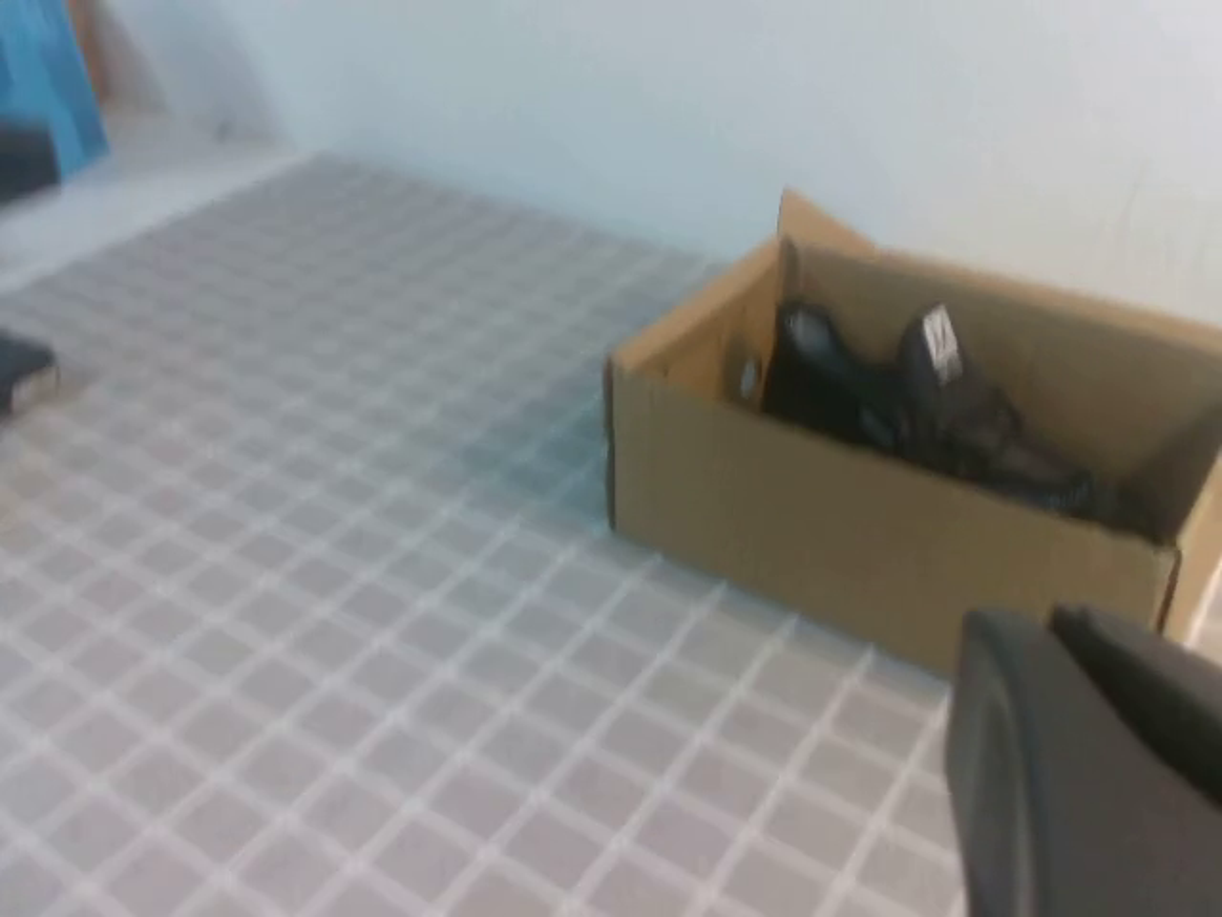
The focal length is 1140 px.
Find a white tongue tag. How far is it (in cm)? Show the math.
Pixel: (940, 333)
Edges: (932, 310), (952, 380)
Size in the image = sqrt((952 - 932)^2 + (380 - 310)^2) = 73 px
True size: about 4.5 cm
Depth = focal length * true size / size in the image = 1140 * 4.5 / 73 = 70.3 cm
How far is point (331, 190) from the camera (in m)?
1.208
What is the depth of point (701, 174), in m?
1.019
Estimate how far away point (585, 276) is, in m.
1.031
